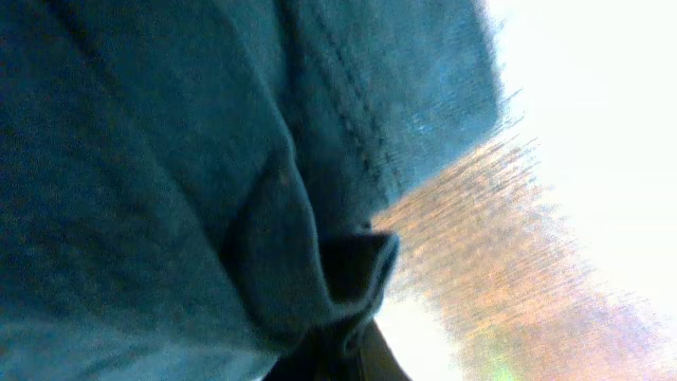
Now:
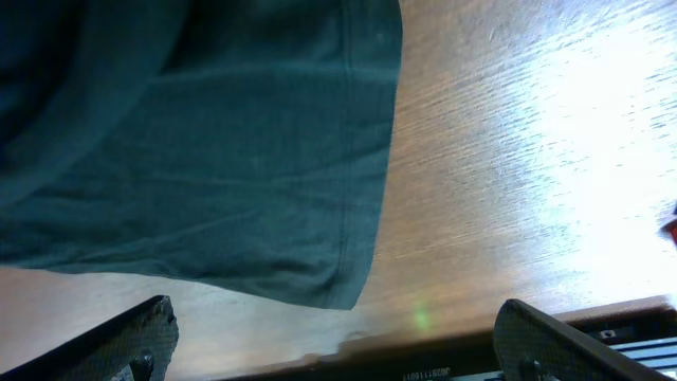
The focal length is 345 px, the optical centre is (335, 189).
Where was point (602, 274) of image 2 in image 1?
out of view
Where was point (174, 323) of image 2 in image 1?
on the gripper
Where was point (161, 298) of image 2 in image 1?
on the gripper
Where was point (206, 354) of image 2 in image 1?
out of view
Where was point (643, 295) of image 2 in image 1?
out of view
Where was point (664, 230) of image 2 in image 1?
out of view
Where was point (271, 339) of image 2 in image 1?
out of view
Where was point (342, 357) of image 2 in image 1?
out of view
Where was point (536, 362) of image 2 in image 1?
on the gripper
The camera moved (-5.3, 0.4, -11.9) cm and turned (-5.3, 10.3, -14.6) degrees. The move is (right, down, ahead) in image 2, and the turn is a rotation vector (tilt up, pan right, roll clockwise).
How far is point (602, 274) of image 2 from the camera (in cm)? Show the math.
Same point in image 1: out of view, so can't triangulate
Estimated depth ≈ 24.5 cm
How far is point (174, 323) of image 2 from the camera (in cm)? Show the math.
Same point in image 1: it moves with the camera, so can't triangulate
Estimated depth ≈ 9.4 cm
